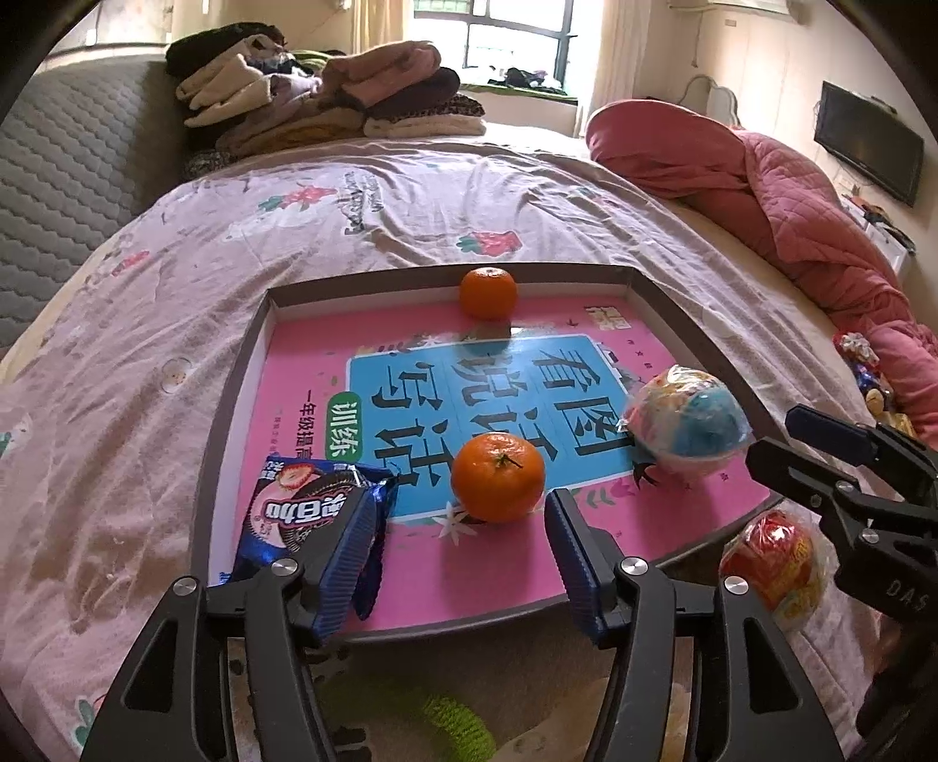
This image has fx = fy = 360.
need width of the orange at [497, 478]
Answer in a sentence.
The real-world width of the orange at [497, 478] is close to 0.038 m.
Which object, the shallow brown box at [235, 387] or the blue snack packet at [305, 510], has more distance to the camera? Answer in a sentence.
Seen from the camera, of the shallow brown box at [235, 387] and the blue snack packet at [305, 510] the further one is the shallow brown box.
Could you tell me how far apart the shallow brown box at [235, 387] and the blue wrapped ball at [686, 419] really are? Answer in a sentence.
Going straight from the shallow brown box at [235, 387] to the blue wrapped ball at [686, 419] covers 0.225 m.
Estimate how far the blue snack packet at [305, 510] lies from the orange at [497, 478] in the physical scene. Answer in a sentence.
The orange at [497, 478] and the blue snack packet at [305, 510] are 0.074 m apart.
